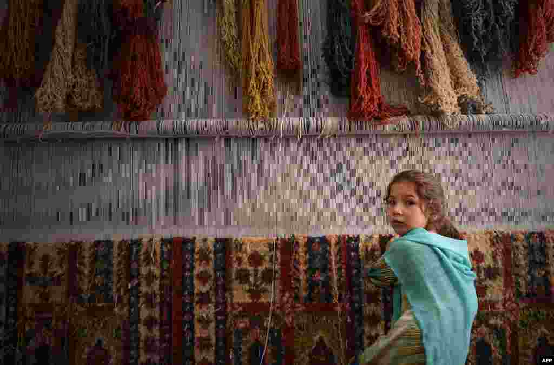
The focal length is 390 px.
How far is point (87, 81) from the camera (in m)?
1.61
